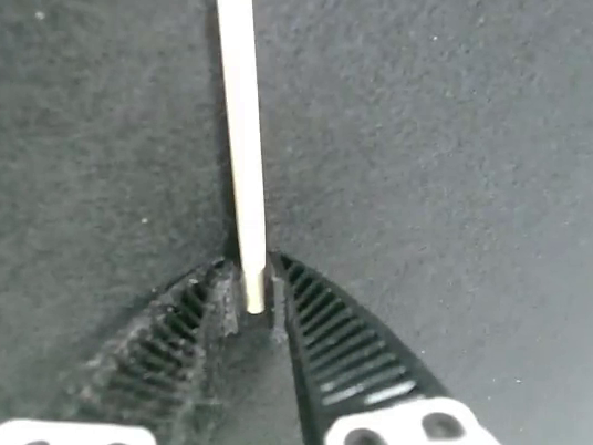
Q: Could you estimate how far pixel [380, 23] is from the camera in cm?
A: 11.8 cm from the camera.
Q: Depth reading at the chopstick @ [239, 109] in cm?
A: It's about 11.1 cm away.
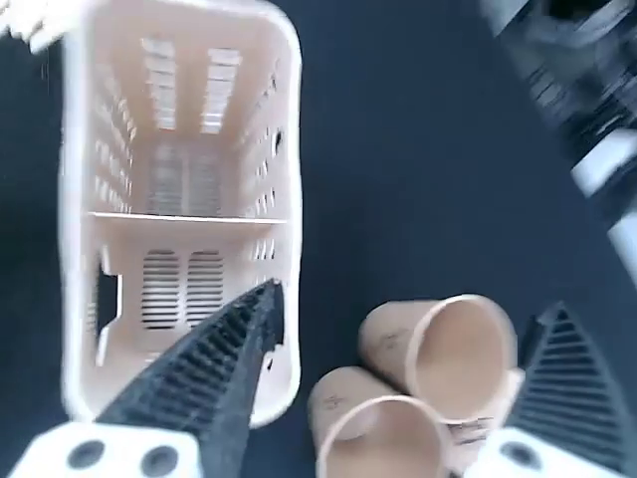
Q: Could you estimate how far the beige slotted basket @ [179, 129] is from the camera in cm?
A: 29.6 cm from the camera.
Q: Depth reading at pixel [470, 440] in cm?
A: It's about 32.7 cm away.
